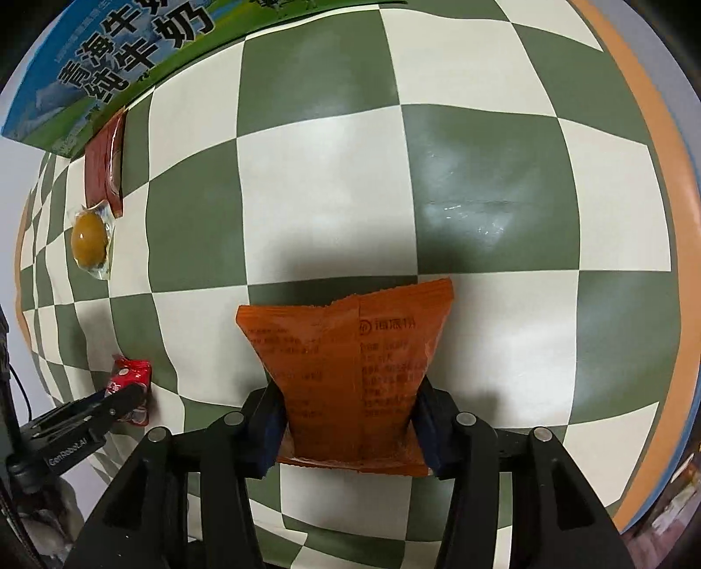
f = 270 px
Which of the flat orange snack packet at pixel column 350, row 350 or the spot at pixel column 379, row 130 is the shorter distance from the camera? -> the flat orange snack packet at pixel column 350, row 350
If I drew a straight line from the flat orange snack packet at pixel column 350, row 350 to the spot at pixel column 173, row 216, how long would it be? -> approximately 14.0 cm
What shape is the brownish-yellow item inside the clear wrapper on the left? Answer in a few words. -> Rounded oval, like an egg
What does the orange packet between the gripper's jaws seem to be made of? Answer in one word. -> Plastic
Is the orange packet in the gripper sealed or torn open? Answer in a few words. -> It looks sealed
